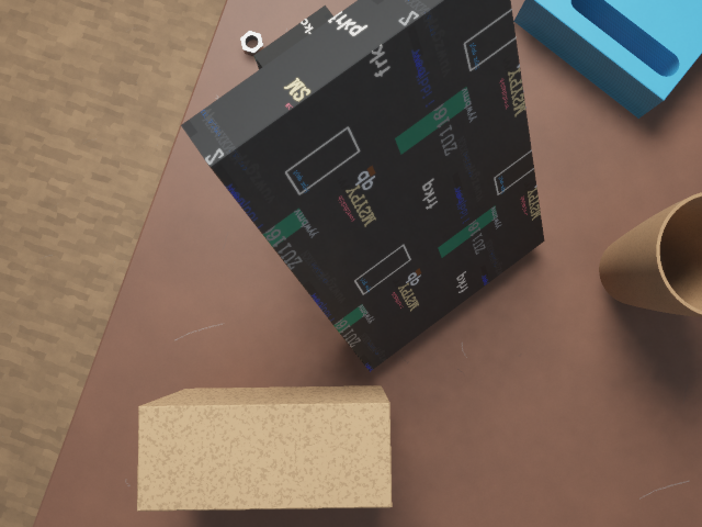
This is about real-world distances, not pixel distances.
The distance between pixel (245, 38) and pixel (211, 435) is 30.8cm.
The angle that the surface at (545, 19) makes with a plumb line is 0 deg.
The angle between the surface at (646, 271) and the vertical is 3 deg.
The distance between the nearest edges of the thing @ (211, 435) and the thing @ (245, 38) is 26.1cm.
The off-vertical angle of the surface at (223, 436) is 90 deg.
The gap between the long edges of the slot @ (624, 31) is 2.0cm.
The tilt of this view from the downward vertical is 5 deg.
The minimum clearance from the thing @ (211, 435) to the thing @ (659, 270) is 17.7cm.
